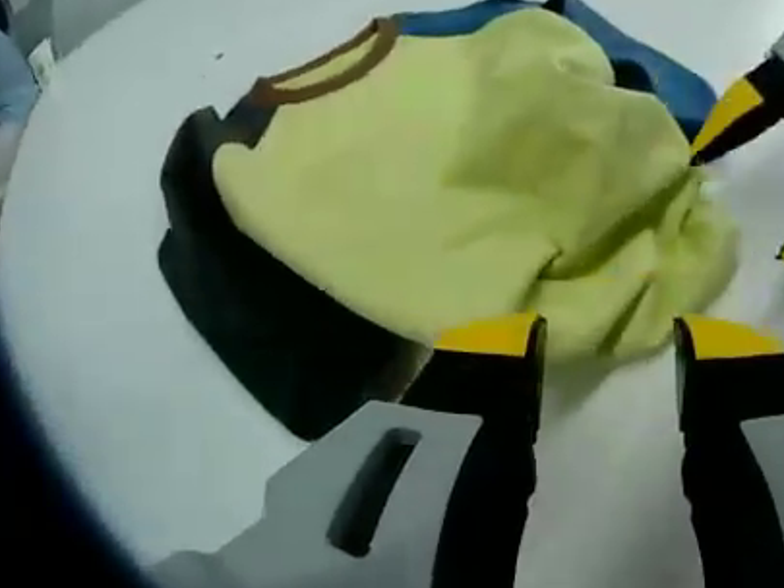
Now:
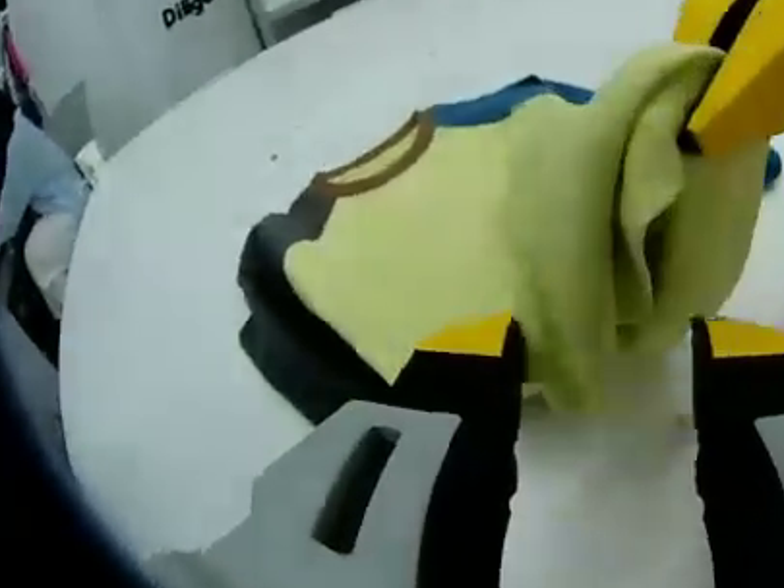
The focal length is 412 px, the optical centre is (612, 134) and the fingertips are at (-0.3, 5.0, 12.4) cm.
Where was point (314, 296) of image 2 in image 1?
[246, 209]
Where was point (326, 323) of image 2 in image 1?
[254, 240]
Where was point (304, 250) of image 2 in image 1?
[238, 154]
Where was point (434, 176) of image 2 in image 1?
[391, 87]
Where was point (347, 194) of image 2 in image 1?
[291, 101]
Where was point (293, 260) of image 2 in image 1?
[223, 163]
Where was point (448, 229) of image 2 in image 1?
[398, 147]
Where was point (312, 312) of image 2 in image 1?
[240, 226]
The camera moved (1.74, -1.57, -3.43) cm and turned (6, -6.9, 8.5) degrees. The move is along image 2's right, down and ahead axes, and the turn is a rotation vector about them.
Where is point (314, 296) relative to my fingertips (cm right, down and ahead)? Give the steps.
Same point in image 1: (246, 209)
Lens distortion: too large to triangulate
Depth ≈ 18.2 cm
Right of the camera ≈ -17.6 cm
Down from the camera ≈ 9.6 cm
From the fingertips = (right, down, depth) − fingertips = (-17.6, 9.6, 18.2) − (-0.3, 5.0, 12.4) = (-17.3, 4.6, 5.8) cm
Would the fingertips close on that exact spot? no
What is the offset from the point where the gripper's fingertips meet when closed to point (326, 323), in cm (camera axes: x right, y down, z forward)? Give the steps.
Same point in image 1: (254, 240)
Lens distortion: too large to triangulate
Depth ≈ 18.1 cm
Right of the camera ≈ -17.0 cm
Down from the camera ≈ 11.2 cm
From the fingertips = (right, down, depth) − fingertips = (-17.0, 11.2, 18.1) − (-0.3, 5.0, 12.4) = (-16.7, 6.2, 5.7) cm
Would the fingertips close on that exact spot? no
